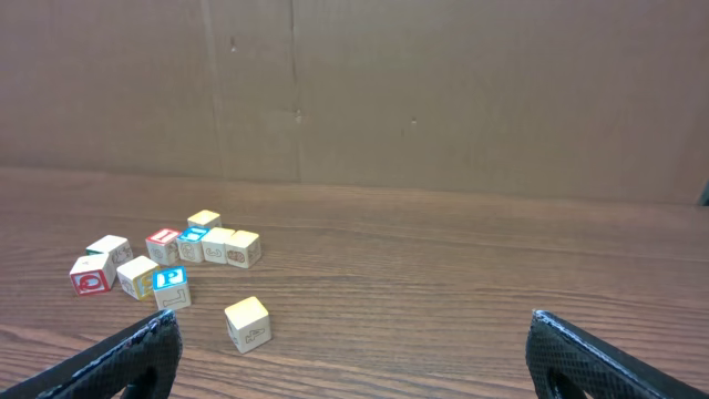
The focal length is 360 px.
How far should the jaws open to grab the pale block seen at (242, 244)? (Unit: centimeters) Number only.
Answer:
3.9
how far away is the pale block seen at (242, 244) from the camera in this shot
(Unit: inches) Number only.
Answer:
16.2
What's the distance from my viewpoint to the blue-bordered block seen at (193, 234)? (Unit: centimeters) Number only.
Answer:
42.8
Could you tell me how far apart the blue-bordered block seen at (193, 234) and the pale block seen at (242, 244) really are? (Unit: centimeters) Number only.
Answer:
6.7
